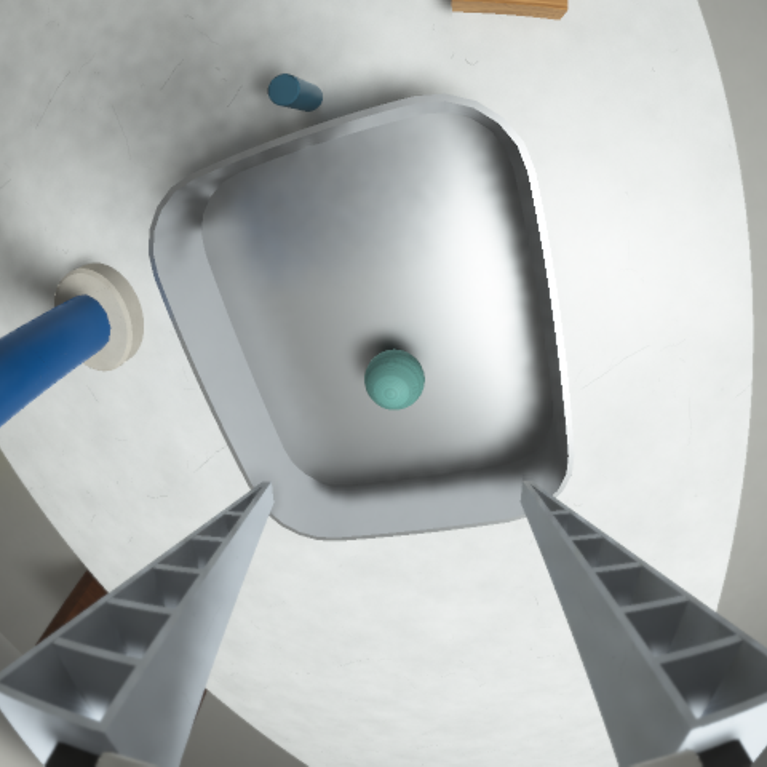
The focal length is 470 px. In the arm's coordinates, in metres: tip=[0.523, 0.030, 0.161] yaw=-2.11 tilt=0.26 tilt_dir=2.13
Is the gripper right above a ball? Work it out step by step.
Ball: at (393, 379)
Spot straight below the gripper: (431, 302)
Gap right in the image ~ -0.019 m
Gap up in the image ~ -0.038 m
Image right, in the arm's axes = (cos(yaw), sin(yaw)) = (cos(-2.11), sin(-2.11)) = (-0.513, -0.858)
Image up, in the arm's axes = (-sin(yaw), cos(yaw)) = (0.858, -0.513)
Move = gap right * image right + gap up * image up = -0.019 * (-0.513, -0.858) + (-0.038) * (0.858, -0.513) = (-0.023, 0.036) m
Target = tip + move = (0.523, 0.030) + (-0.023, 0.036) = (0.500, 0.066) m
Length of the move = sqrt((-0.023)**2 + 0.036**2) = 0.043 m
Lined up (within 0.02 m)? 0.043 >= 0.02, so no
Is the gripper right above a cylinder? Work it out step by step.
Cylinder: at (294, 93)
Spot straight below the gripper: (431, 302)
Gap right in the image ~ -0.071 m
Gap up in the image ~ 0.131 m
Image right, in the arm's axes = (cos(yaw), sin(yaw)) = (cos(-2.11), sin(-2.11)) = (-0.513, -0.858)
Image up, in the arm's axes = (-sin(yaw), cos(yaw)) = (0.858, -0.513)
Move = gap right * image right + gap up * image up = -0.071 * (-0.513, -0.858) + 0.131 * (0.858, -0.513) = (0.149, -0.006) m
Target = tip + move = (0.523, 0.030) + (0.149, -0.006) = (0.672, 0.024) m
Length of the move = sqrt(0.149**2 + (-0.006)**2) = 0.149 m
Lined up (within 0.02 m)? 0.149 >= 0.02, so no
